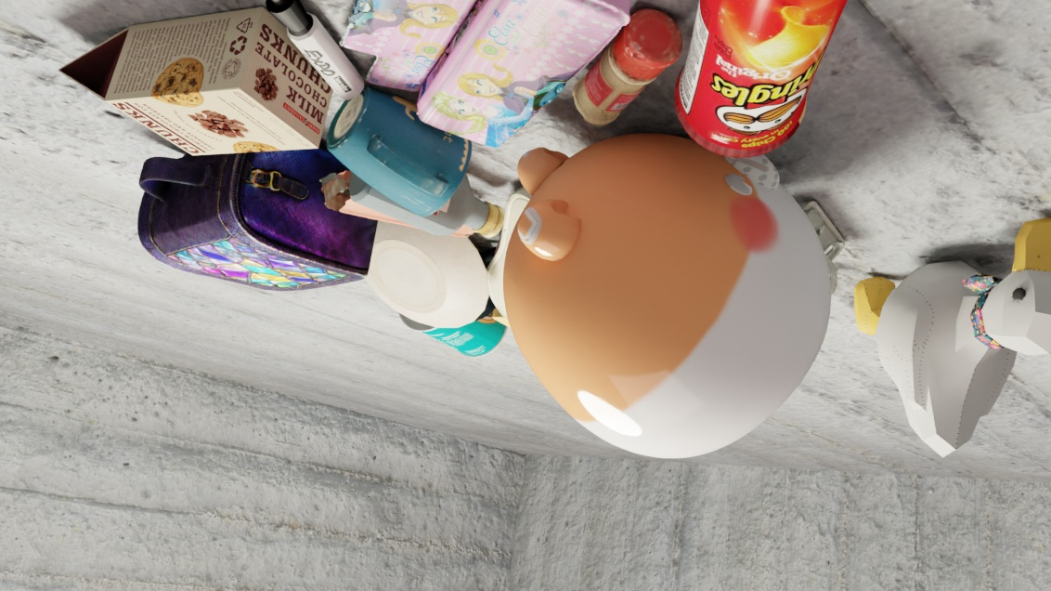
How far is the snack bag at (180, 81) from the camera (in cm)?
70.1
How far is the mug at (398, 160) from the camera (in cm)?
72.4
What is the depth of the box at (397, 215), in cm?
87.1
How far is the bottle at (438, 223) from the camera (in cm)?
83.9
